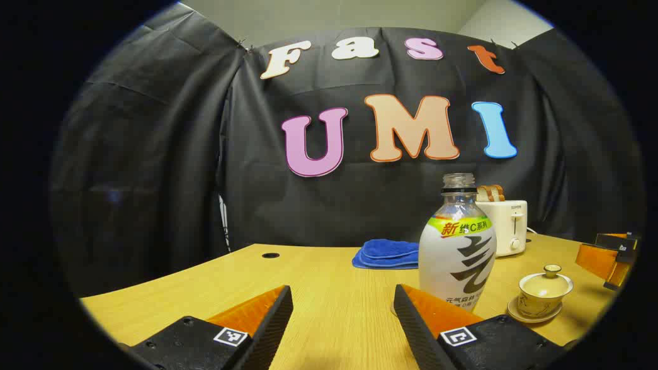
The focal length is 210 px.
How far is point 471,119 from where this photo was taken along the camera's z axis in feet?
2.10

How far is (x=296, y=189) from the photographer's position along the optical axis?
2.471 ft

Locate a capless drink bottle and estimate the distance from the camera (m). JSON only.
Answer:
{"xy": [457, 246], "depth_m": 0.117}

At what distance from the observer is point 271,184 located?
759mm

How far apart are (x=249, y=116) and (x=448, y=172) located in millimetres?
862

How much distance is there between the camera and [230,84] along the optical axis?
837 millimetres

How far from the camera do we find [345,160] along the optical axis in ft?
2.39

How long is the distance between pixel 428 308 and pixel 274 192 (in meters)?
0.72

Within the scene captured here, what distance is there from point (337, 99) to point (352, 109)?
90 mm

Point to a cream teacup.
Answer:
[545, 292]

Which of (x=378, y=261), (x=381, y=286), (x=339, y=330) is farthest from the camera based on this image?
(x=378, y=261)

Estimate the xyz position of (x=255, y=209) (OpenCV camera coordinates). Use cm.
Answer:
(-28.5, 10.3, 74.1)

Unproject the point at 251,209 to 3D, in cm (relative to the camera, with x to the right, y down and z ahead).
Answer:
(-30.2, 10.2, 73.6)

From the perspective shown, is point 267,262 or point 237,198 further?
point 237,198

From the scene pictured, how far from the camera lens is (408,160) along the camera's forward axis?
679mm

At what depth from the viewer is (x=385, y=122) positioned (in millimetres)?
702

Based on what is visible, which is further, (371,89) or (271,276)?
(371,89)

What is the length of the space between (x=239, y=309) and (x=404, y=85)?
0.91m

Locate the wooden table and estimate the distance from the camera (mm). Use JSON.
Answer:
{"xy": [332, 347], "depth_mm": 145}

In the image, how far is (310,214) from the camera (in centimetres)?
73.3
